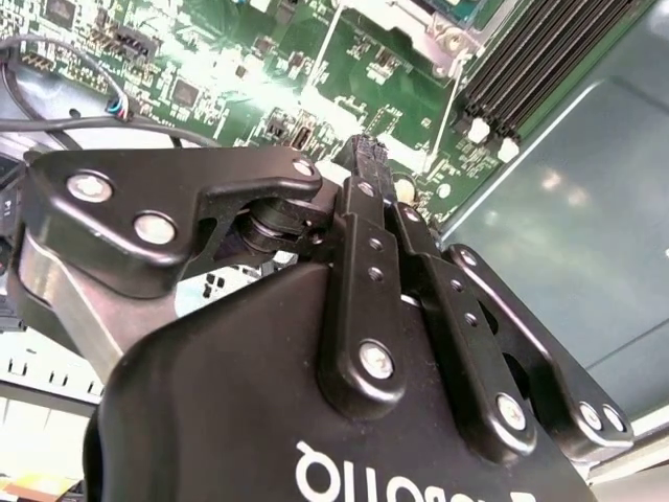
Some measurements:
Looking at this photo, what's the depth of pixel (220, 375)? A rough figure will do.
6 cm.
Need to know if pixel (459, 25) is further from the camera than pixel (169, 264). (yes/no)
Yes.
What's the depth of pixel (247, 407) in this frame? A rough figure will do.
6 cm.
please estimate depth for pixel (335, 36)
A rough figure will do.
19 cm.
Determine the distance from pixel (225, 233) to pixel (169, 264). A rough figure will do.
4 cm.
Find the real distance, not the image one, between pixel (220, 375) and pixel (349, 126). A rough figure will do.
18 cm.
I'd like the distance from the camera to pixel (225, 233). A rough figure will do.
11 cm.
What is the distance between the camera and pixel (349, 126)? A rough figure will do.
22 cm.
